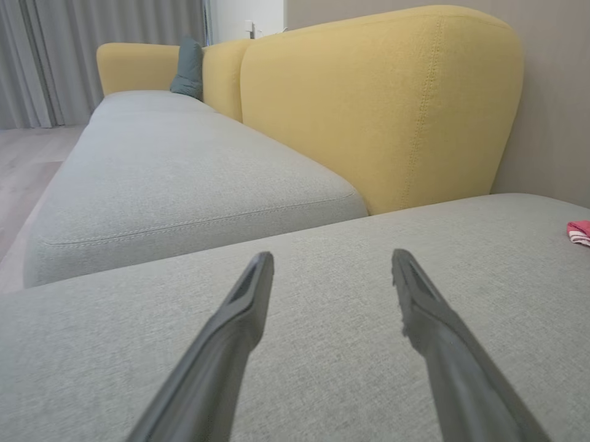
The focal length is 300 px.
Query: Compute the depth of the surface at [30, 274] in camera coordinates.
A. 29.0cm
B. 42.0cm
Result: B.
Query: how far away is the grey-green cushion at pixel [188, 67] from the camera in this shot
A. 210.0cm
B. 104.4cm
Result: A.
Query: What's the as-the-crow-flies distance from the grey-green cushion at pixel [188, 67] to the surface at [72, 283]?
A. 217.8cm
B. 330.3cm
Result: A.
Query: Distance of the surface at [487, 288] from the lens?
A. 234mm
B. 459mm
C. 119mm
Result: A.
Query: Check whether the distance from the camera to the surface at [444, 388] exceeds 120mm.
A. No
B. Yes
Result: A.
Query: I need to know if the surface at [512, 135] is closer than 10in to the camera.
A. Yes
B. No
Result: B.
